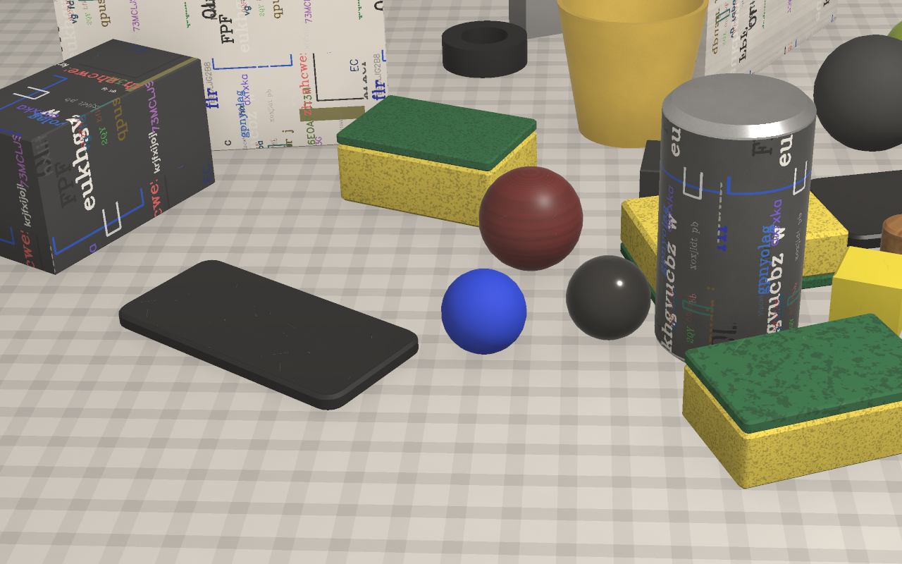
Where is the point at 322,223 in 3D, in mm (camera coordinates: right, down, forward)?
(-70, -32, 858)

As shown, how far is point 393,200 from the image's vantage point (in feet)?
2.84

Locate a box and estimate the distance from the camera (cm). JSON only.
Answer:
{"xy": [99, 150], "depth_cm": 82.1}

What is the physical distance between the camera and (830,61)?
2.936ft

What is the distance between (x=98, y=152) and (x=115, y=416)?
0.18 meters

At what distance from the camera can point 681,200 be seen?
26.86 inches

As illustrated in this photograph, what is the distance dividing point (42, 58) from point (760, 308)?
1.977 feet

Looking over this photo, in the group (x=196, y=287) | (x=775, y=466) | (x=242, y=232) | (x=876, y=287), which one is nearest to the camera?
(x=775, y=466)

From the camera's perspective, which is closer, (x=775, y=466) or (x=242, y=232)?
(x=775, y=466)

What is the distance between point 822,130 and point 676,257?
28.6 cm

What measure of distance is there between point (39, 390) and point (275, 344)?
0.11 metres

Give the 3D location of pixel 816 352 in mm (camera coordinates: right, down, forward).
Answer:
(154, 30, 664)

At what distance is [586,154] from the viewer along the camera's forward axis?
925 millimetres

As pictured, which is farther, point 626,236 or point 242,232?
point 242,232

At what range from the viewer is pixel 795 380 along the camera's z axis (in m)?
0.65

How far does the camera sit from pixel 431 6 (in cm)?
116.0

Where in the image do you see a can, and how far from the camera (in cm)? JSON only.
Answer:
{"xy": [731, 209], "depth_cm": 67.0}

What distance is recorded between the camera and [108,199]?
836 millimetres

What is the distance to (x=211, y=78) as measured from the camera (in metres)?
0.92
